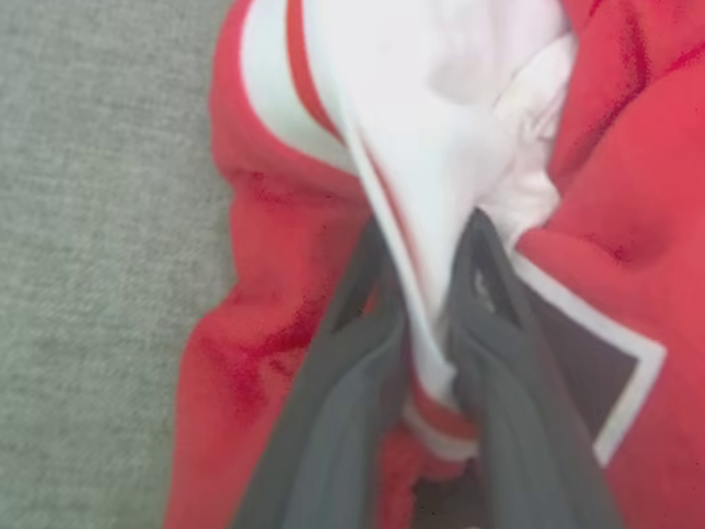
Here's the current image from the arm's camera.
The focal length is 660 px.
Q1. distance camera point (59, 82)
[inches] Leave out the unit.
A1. 5.3

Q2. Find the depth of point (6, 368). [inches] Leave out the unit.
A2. 4.7

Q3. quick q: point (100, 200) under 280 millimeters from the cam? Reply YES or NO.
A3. YES.

